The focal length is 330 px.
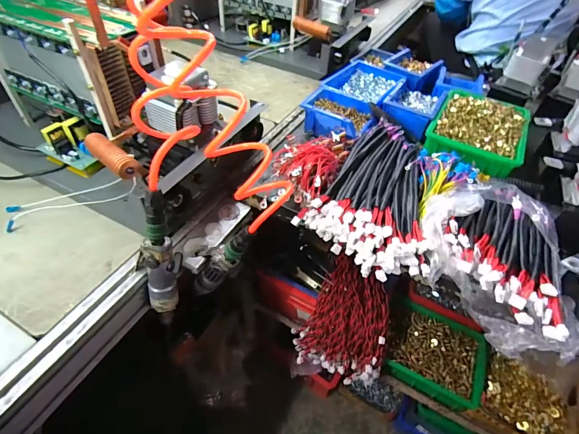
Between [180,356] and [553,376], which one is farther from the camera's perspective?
[180,356]

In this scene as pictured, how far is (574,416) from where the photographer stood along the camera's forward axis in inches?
27.73

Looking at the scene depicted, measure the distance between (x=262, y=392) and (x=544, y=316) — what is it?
92.3 centimetres

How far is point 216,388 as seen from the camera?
102.3 centimetres

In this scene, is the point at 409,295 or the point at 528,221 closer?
the point at 528,221

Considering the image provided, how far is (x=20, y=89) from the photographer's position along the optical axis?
644 mm

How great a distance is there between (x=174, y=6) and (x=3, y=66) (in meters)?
0.650

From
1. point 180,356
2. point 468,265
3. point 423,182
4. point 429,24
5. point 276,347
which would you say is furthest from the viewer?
point 429,24

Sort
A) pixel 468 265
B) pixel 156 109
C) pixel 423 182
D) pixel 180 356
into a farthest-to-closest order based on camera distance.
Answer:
pixel 180 356 → pixel 423 182 → pixel 156 109 → pixel 468 265

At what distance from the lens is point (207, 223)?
1.933 feet

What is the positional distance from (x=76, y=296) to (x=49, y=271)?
0.061 m

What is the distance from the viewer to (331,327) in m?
0.732

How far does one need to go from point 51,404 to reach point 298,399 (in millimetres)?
818

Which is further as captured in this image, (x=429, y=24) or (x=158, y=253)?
(x=429, y=24)

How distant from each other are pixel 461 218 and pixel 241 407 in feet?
3.050

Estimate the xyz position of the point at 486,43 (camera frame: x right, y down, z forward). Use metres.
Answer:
(0.732, -0.644, 1.196)

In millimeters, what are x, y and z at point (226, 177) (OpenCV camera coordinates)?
(-127, -82, 683)

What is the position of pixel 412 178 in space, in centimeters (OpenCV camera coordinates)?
(22.3, -7.0, 59.5)

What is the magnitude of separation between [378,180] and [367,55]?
60.1 centimetres

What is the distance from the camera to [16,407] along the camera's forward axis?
0.396 metres

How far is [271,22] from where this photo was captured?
3.343ft

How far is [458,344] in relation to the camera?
80.3 centimetres

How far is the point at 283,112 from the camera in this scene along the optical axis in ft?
2.719
